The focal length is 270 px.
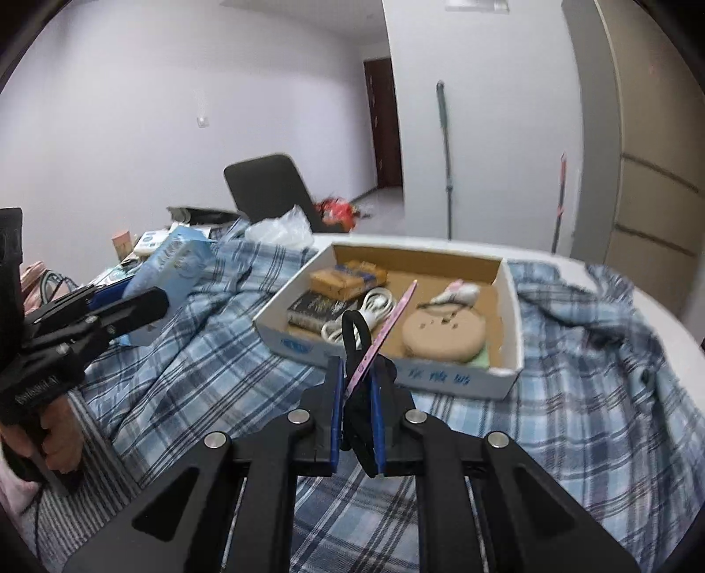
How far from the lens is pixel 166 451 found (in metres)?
0.168

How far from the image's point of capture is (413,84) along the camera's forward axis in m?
1.021

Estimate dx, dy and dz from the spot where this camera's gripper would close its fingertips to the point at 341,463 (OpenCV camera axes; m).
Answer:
(-0.008, 0.084, 0.037)

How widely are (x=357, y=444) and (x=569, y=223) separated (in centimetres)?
150.0

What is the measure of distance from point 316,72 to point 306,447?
3.387m

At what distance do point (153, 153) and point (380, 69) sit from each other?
3516 mm

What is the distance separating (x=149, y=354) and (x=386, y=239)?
43.6 centimetres

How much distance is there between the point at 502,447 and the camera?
61 mm

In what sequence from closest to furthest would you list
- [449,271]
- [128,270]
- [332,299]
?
1. [332,299]
2. [449,271]
3. [128,270]

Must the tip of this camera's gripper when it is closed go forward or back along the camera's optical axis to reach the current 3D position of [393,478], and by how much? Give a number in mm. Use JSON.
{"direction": "forward", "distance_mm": 24}

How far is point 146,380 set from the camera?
23.4 centimetres

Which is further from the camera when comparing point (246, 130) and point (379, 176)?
point (379, 176)

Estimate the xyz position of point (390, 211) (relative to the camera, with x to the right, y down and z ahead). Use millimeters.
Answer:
(470, -991, 3121)

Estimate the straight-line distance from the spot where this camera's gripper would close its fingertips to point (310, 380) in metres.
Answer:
0.123

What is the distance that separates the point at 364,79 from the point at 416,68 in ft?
10.172

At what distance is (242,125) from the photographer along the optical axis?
1712 mm

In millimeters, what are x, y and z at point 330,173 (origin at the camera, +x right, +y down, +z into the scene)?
(-242, -1414, 2953)

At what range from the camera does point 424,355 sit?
219mm

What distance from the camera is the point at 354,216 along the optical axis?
2981mm

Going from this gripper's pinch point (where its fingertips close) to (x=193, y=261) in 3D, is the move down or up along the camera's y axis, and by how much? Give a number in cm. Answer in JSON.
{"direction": "up", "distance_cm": 5.5}

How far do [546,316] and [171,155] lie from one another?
76.37 inches

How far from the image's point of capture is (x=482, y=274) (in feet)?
1.053

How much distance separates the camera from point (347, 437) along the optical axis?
101mm

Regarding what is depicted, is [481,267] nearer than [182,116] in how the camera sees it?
Yes

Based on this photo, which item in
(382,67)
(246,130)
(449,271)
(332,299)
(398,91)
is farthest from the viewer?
(382,67)

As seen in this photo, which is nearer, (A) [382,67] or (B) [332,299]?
(B) [332,299]

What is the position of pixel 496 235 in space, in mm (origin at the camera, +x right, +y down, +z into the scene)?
(759, -308, 1247)
